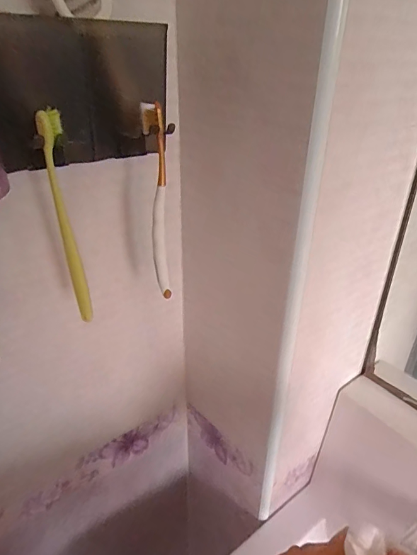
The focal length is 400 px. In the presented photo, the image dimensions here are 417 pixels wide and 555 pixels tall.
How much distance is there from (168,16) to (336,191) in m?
0.233

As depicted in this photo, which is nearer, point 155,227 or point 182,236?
point 155,227

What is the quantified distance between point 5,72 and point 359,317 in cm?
44.3

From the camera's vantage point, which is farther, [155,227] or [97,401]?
[97,401]

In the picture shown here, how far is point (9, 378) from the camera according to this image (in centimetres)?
44.4

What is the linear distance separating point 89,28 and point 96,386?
0.408 m

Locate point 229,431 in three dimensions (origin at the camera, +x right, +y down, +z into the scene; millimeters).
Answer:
(31, 227, 586)

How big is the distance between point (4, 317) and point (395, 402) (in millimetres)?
495

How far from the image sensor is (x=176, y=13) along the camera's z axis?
38.7 cm

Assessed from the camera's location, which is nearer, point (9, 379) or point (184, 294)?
point (9, 379)

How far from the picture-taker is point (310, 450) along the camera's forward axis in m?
0.593

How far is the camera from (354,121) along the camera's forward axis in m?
0.330

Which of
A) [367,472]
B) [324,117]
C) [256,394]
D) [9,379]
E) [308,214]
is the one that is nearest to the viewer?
[324,117]

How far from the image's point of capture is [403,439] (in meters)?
0.511

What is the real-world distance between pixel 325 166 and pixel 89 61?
20.4 cm

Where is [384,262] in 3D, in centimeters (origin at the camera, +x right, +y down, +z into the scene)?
(21.2, -1.9, 47.9)

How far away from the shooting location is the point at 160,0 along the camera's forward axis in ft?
1.216

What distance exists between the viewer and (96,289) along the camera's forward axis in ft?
1.548

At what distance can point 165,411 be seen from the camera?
62.9cm

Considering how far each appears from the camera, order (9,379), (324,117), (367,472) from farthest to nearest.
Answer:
(367,472) > (9,379) > (324,117)

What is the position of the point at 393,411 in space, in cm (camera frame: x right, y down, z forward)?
(24.6, 17.8, 52.9)

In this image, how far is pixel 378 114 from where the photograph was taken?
347mm

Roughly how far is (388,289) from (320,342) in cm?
12.3
